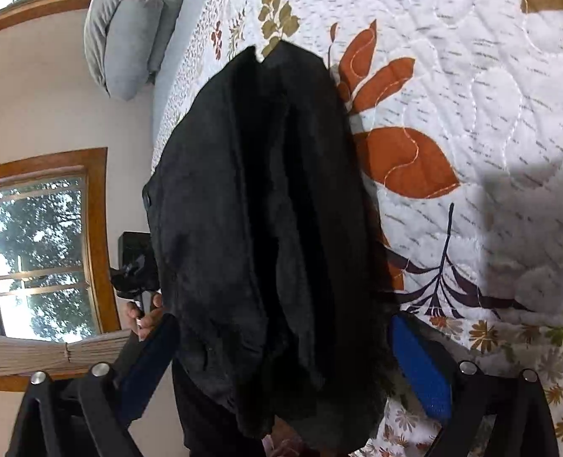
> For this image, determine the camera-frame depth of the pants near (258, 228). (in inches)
About 3.7in.
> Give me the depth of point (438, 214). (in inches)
Around 3.4in.
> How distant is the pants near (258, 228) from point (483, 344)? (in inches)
Best guess: 3.9in.
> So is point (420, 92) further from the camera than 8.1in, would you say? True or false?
false
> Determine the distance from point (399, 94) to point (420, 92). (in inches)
About 0.4in.
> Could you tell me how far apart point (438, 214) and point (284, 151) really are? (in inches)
They're about 2.5in apart.
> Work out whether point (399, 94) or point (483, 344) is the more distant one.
Point (399, 94) is the more distant one.
